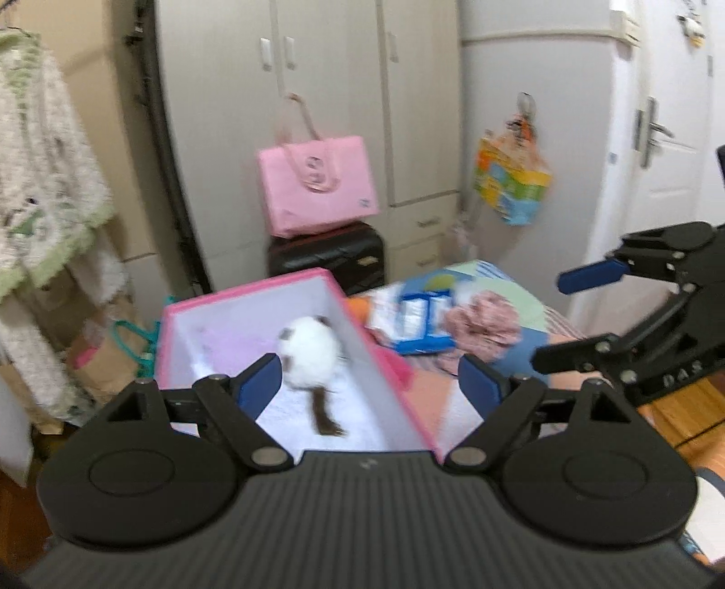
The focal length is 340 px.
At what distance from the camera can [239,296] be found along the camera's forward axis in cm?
39.7

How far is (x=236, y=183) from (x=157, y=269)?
0.456 metres

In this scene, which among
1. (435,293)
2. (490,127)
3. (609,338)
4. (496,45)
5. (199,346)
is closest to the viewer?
(609,338)

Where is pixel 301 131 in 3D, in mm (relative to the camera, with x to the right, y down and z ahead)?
(-206, -467, 981)

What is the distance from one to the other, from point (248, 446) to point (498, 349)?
0.399m

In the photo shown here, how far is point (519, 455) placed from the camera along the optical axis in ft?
0.183

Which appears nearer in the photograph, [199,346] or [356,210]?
[199,346]

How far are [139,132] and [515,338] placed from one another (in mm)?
1252

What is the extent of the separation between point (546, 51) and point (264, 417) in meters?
1.169

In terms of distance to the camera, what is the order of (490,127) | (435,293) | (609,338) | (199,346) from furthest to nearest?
(490,127)
(435,293)
(199,346)
(609,338)

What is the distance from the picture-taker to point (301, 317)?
0.401m

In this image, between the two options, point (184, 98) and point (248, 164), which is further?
point (248, 164)

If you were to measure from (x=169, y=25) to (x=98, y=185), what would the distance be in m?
0.507

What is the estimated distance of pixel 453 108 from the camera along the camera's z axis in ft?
3.914

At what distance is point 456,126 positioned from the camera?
124.0cm

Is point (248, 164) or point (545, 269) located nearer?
point (248, 164)

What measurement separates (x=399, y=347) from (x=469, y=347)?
91 millimetres

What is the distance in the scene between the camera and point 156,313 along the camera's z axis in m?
1.135

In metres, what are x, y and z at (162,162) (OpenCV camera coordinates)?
(-0.742, -0.427, 1.016)

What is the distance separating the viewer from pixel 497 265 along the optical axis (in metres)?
1.342

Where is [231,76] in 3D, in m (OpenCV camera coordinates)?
(-0.393, -0.589, 0.796)

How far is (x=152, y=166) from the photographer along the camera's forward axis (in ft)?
3.305

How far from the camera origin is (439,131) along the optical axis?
1.217 m
